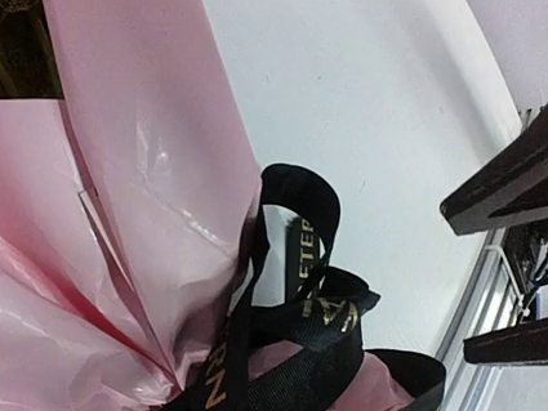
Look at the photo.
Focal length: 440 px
**Question:** By how much does the camera's distance to the point at (538,67) exceed its distance to the point at (322,192)? [cm] Number only.
**Answer:** 30.7

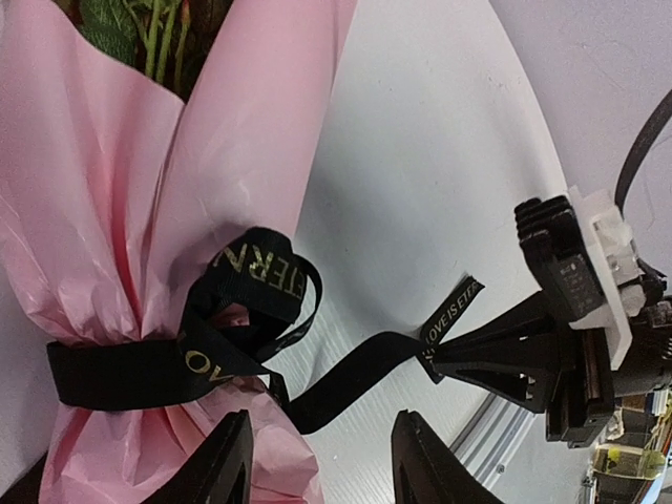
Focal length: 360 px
**Question:** By how much does the camera's distance to the point at (372,471) exceed its distance to the point at (114,435)? [cm] Number only.
**Answer:** 12.2

